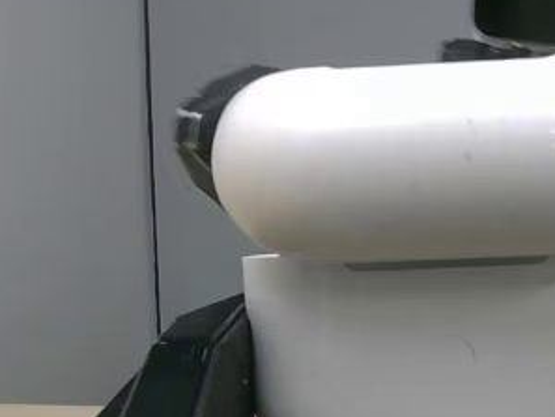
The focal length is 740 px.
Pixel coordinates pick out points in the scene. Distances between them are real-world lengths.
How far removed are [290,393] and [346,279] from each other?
16 millimetres

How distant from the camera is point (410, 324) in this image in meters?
0.09

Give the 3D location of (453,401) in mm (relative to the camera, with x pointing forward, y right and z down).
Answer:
(87, 21, 24)

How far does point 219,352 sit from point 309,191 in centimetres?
2.1

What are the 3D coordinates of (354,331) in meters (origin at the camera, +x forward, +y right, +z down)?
(0.089, 0.009, 0.015)

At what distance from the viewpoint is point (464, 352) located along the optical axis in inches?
3.41

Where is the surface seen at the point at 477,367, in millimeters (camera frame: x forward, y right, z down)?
(86, 24, 19)

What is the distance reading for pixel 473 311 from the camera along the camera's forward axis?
8.6 cm

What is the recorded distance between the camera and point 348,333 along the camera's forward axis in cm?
8.9

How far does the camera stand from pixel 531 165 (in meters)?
0.07

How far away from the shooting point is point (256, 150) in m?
0.08

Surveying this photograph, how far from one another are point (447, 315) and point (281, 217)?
0.96 inches

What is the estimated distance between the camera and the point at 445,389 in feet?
0.28

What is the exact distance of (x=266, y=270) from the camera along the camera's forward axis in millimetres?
91

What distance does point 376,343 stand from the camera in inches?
3.48
